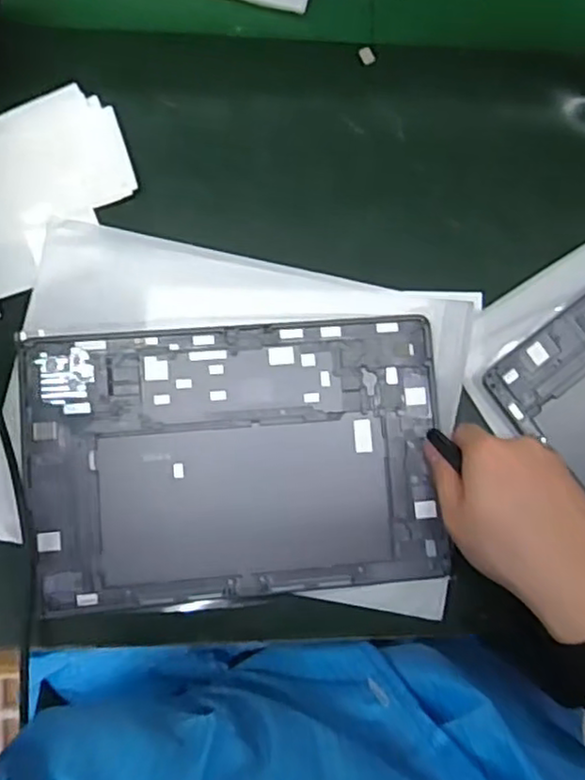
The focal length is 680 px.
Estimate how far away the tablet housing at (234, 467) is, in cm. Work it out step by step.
Edges: (20, 467), (424, 467)
Physical size: about 25.4 cm
Size in pixels = 424 - 20 = 404 px
Distance = focal length * physical size / size in pixels = 680 * 25.4 / 404 = 42.8 cm
